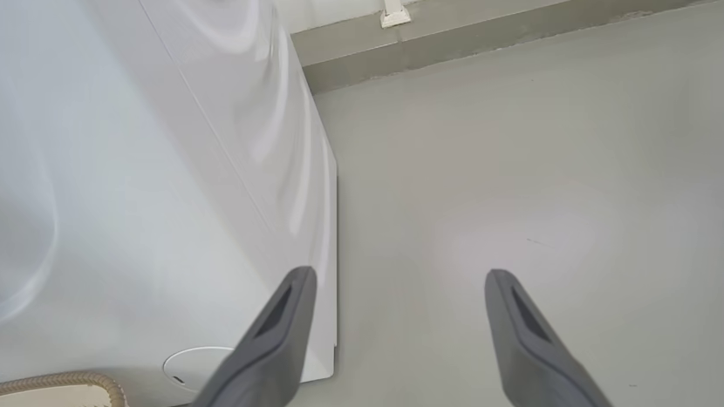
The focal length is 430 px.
Query: How far away does the surface at 570,281 sit from the point where this was shot?
A: 1.773 m
B: 0.761 m
C: 0.498 m
D: 1.161 m
Result: C
Query: Tell me the distance from the viewpoint to the surface at 448,31.
A: 0.974 m
B: 0.504 m
C: 1.880 m
Result: A
Query: Work out how far the surface at 517,106 is from the camera's viewpoint.
A: 0.800 m
B: 0.424 m
Result: A
Query: For this image, is the surface at 221,272 less than 0.5 m away from the camera?
A: No
B: Yes
Result: B
Query: Is the camera closer to the surface at 139,169 than to the surface at 243,295?
A: No
B: Yes
Result: B
